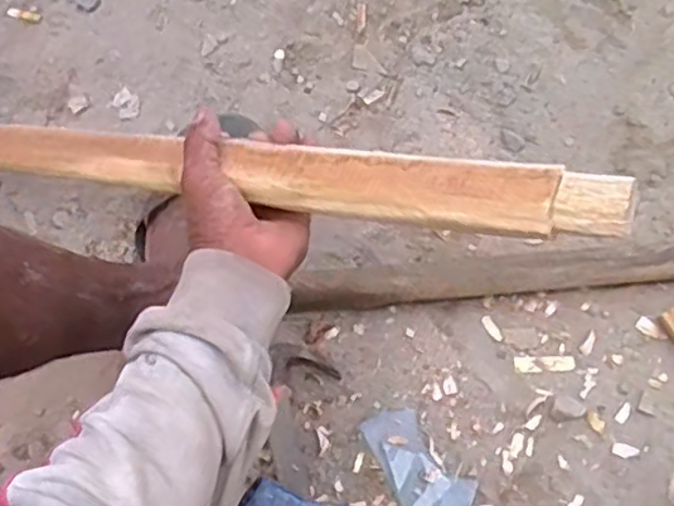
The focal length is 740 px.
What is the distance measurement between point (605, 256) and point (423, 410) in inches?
9.48

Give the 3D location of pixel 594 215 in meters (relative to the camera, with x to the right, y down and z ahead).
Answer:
(0.142, -0.021, 0.406)

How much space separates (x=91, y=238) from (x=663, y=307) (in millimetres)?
595

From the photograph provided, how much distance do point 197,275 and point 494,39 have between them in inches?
21.01

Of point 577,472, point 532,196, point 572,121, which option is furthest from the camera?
point 572,121

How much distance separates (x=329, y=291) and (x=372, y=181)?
26.3 cm

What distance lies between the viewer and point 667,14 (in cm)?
85.8

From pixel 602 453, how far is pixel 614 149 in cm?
32.8

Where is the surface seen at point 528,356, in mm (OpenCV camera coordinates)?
(192, 104, 738)

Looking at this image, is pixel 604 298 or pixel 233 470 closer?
pixel 233 470

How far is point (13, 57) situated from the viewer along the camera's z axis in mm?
839

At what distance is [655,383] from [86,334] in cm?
54.1

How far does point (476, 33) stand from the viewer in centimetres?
84.6

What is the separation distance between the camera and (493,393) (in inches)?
28.44

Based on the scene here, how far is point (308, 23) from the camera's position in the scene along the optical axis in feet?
2.774

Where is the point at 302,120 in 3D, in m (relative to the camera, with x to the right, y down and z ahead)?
(-0.037, -0.145, 0.801)

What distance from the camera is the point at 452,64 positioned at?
83.4cm

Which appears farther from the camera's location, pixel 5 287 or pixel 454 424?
pixel 454 424

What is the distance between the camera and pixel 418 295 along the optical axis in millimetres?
727

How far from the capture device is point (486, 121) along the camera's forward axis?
0.816 metres

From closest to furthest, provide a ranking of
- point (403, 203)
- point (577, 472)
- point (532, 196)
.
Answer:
point (532, 196)
point (403, 203)
point (577, 472)

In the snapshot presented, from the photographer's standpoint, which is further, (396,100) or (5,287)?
(396,100)

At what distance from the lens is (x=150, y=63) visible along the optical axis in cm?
82.6
